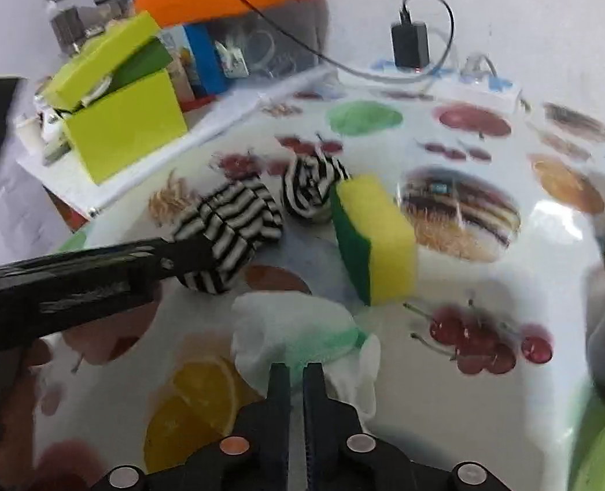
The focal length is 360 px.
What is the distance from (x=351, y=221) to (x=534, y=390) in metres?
0.12

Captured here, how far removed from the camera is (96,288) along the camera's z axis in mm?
109

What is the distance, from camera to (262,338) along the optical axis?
13.9 centimetres

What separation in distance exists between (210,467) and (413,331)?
0.13 metres

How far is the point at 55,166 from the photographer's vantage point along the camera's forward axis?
520mm

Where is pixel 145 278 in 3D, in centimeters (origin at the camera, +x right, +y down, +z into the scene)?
(-5.9, 1.2, 12.5)

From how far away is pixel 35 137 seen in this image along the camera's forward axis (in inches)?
26.01

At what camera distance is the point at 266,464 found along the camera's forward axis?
72mm

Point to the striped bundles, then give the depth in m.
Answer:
(231, 232), 0.212 m

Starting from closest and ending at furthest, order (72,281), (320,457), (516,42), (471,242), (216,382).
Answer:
1. (320,457)
2. (72,281)
3. (216,382)
4. (471,242)
5. (516,42)

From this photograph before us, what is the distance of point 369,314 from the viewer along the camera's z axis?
18.6cm

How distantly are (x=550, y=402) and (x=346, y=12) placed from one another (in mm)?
629

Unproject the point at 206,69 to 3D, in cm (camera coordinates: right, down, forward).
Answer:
(-15.4, -29.7, 52.5)

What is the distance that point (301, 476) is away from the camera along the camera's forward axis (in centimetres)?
12.6

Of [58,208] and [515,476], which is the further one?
[58,208]

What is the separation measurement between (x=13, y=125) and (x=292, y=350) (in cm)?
104.5

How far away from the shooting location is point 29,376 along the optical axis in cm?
11.6

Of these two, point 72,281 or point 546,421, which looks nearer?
point 72,281

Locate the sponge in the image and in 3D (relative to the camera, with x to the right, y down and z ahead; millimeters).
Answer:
(375,238), at (33, -3, 161)
